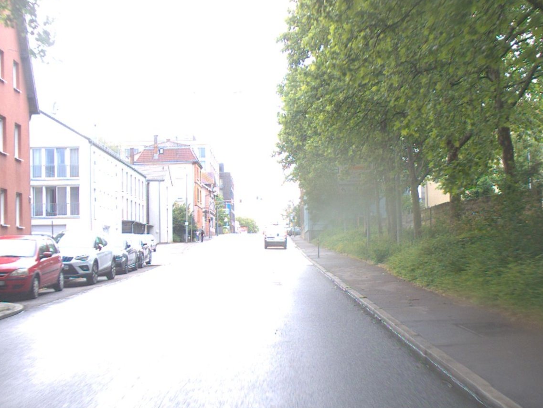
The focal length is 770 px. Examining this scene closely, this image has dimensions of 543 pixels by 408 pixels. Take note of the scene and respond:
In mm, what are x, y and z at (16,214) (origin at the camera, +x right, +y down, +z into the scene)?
(-11349, 428, 34781)

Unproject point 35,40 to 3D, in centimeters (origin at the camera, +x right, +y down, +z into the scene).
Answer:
(-501, -329, 1667)

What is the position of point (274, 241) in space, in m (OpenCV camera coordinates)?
(0.33, 3.21, 69.74)

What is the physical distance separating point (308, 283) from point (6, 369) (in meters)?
15.1

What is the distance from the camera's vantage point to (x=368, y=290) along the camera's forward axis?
19056mm

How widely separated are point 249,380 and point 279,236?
61.8m

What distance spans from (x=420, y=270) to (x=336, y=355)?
10688 mm

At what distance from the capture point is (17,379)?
320 inches

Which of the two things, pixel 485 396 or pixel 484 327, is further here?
pixel 484 327

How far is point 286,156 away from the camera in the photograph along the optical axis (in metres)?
35.1

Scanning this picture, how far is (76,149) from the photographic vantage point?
192 feet

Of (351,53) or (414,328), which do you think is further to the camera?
(351,53)

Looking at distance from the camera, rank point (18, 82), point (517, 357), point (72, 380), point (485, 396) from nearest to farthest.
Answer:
point (485, 396) → point (72, 380) → point (517, 357) → point (18, 82)

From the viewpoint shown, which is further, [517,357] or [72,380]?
[517,357]

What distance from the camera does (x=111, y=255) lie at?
25226 millimetres

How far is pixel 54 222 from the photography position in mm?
57912

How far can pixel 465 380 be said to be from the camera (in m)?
7.96

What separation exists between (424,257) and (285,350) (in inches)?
497

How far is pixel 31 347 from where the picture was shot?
1019 centimetres

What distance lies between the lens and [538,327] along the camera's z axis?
11.0 meters

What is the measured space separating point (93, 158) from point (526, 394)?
181ft

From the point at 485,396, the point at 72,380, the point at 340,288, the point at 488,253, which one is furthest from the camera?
the point at 340,288

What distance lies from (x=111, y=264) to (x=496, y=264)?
13.7 metres
